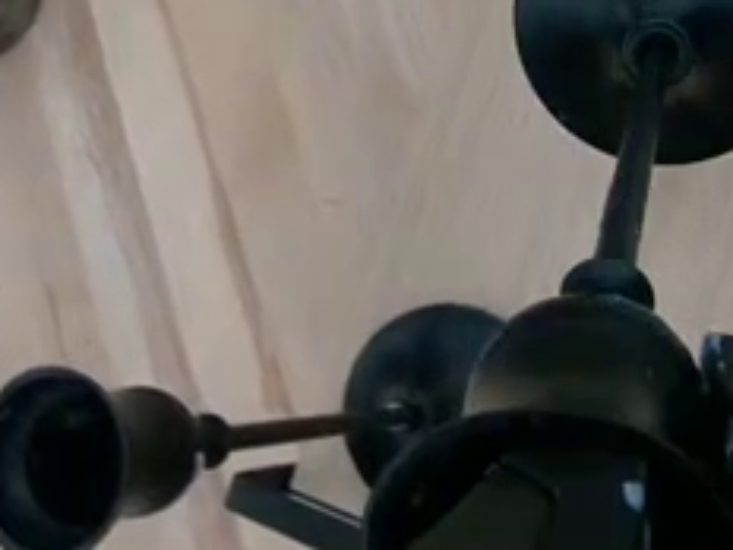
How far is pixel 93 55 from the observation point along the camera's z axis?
23.84 inches

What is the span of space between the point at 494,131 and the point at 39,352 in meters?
0.353

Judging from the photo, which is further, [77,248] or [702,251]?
[77,248]

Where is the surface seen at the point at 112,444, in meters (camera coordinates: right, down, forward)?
(-0.042, 0.028, 0.186)

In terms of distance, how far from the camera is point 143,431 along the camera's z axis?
189 mm

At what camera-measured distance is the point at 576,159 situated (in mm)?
322

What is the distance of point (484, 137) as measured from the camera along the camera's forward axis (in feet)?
1.107

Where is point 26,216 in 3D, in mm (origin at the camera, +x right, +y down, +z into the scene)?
(-185, -34, 615)

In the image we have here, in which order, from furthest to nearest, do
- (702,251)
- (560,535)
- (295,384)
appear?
(295,384), (702,251), (560,535)

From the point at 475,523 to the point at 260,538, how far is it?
47.9 cm

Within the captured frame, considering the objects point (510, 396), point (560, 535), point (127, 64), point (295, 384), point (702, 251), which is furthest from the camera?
point (127, 64)

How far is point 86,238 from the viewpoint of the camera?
0.594 meters

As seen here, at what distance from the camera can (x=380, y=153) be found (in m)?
0.519

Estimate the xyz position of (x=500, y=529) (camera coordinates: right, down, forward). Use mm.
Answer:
(9, 16, 66)

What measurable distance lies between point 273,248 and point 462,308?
227mm

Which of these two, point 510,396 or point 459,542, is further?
point 510,396

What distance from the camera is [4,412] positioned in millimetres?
193

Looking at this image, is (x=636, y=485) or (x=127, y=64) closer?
(x=636, y=485)

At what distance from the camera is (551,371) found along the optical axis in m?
0.090

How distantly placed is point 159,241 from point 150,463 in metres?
0.394

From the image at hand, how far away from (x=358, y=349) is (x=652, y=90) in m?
0.214

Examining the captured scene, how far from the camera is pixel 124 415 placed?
7.26 inches

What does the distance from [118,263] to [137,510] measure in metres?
0.403
